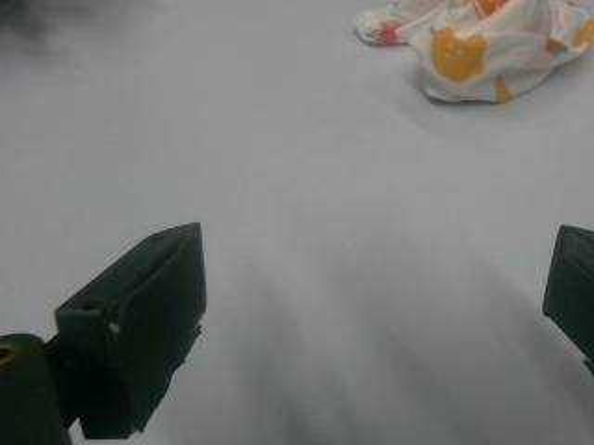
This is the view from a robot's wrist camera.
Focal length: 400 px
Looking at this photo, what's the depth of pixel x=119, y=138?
0.224m.

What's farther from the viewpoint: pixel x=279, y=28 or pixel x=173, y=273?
Pixel x=279, y=28.

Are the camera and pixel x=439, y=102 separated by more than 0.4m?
No.

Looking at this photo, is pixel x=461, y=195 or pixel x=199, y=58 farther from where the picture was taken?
Pixel x=199, y=58.

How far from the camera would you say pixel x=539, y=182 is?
0.176m.

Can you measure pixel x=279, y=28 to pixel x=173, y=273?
0.260m.

